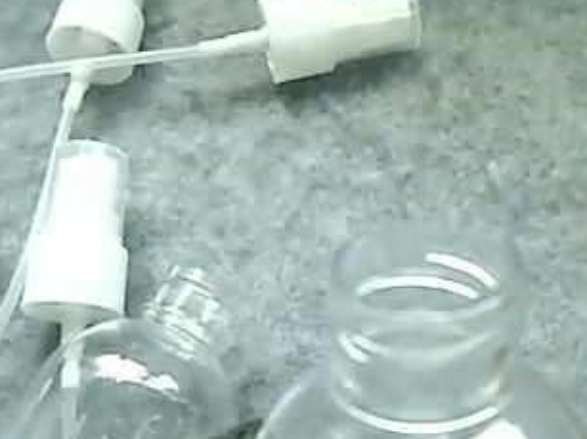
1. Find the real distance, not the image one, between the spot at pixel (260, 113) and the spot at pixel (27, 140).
Roughly 63 mm.
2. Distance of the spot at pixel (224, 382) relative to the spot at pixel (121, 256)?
They're about 42 mm apart.
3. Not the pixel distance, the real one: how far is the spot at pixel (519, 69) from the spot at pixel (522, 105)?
Roughly 12 mm in a straight line.
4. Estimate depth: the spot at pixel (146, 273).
Maybe 216 mm.
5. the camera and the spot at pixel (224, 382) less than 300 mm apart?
yes
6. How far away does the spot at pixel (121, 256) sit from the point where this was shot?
206 mm or so.
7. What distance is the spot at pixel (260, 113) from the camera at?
That's 236 mm.
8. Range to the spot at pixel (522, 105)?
The depth is 227 mm.
